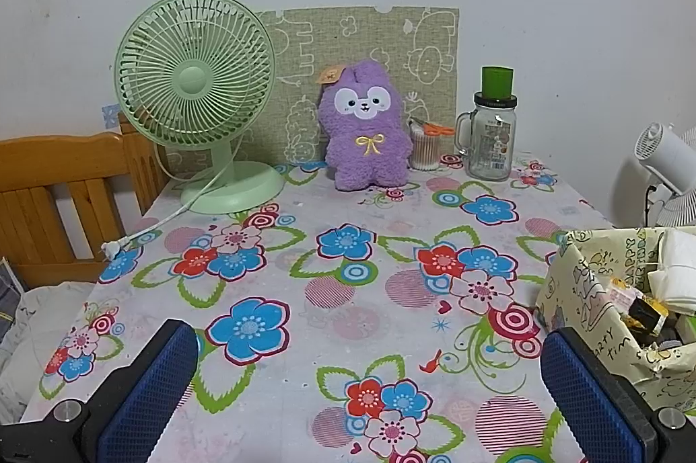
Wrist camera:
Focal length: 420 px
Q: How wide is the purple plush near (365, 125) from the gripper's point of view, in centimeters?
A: Approx. 13.3 cm.
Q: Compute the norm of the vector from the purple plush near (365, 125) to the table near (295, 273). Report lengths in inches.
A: Approx. 11.1 in.
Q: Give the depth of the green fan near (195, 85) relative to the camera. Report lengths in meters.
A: Approx. 0.471 m.
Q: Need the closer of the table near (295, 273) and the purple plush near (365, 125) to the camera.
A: The table.
